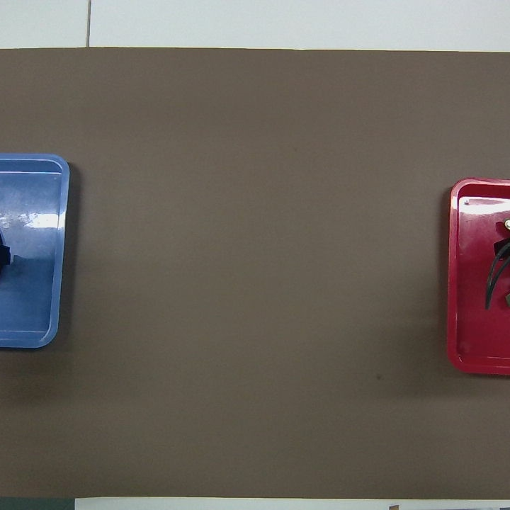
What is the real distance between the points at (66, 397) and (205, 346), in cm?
24.6
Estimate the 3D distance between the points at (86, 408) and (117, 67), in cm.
60.8
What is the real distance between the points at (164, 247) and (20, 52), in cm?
46.6
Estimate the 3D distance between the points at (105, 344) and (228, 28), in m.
0.619
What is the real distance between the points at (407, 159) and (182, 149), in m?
0.408
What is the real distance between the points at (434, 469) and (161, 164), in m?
0.710
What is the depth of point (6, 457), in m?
0.813
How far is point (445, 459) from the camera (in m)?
0.816
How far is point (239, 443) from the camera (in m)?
0.820
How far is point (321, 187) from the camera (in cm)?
87.5
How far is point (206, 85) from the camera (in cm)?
88.9
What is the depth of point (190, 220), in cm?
87.1
